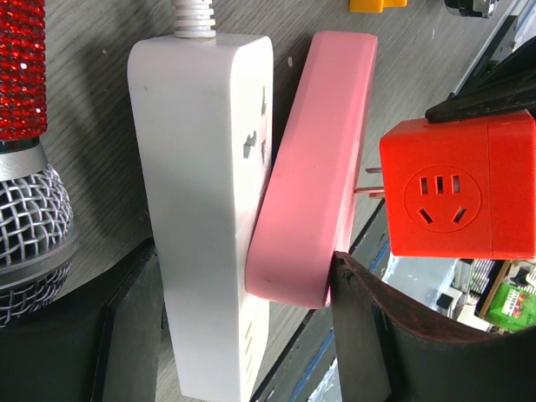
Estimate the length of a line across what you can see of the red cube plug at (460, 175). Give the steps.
Actual size ≈ 6.0 cm
Edges: (457, 121), (467, 257)
Size in pixels = √((467 - 457)² + (257 - 121)²) = 136 px
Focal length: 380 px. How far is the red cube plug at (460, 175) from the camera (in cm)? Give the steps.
Depth = focal length · actual size / size in pixels = 380 · 6.0 / 136 = 16.8 cm
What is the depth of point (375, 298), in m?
0.092
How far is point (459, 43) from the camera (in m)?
0.362
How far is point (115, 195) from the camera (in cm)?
14.0
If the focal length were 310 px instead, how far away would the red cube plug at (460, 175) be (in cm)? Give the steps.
Depth = focal length · actual size / size in pixels = 310 · 6.0 / 136 = 13.7 cm
